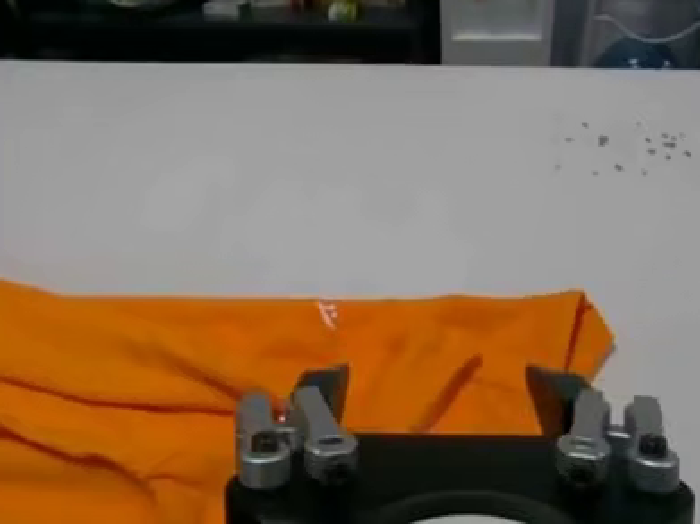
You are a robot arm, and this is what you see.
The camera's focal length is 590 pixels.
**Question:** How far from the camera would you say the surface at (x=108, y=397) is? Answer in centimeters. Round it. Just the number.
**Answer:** 36

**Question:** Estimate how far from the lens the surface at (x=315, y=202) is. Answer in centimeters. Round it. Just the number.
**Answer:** 49

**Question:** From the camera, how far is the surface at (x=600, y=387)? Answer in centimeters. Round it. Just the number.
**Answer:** 32

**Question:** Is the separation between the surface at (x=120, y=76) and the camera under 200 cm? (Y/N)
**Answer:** Y

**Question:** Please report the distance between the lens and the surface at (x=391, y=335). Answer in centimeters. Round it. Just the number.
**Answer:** 36

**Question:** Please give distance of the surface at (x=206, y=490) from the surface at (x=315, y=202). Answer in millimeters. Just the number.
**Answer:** 251

